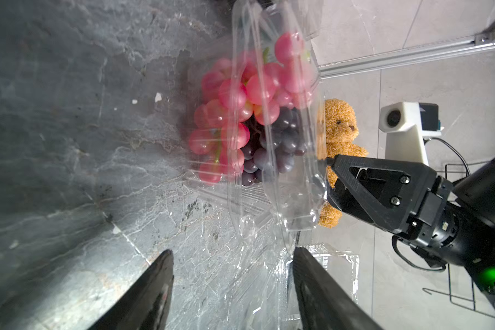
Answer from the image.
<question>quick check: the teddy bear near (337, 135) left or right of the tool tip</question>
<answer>right</answer>
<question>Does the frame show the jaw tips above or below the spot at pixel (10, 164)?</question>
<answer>below</answer>
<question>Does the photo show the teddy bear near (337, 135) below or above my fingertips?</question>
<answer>above</answer>
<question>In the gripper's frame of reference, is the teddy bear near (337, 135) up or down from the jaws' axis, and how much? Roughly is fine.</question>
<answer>down: 7 cm</answer>
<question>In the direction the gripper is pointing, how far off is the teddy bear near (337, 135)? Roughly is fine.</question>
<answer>36 cm</answer>
